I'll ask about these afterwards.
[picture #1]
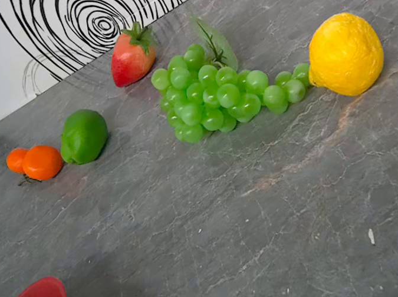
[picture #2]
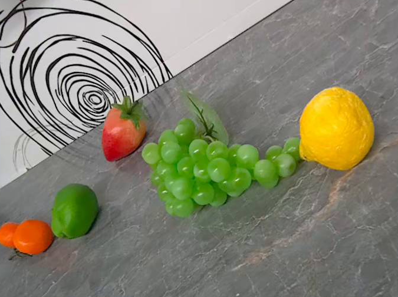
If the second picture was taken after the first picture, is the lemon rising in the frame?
no
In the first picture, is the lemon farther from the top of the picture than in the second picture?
no
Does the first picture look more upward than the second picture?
no
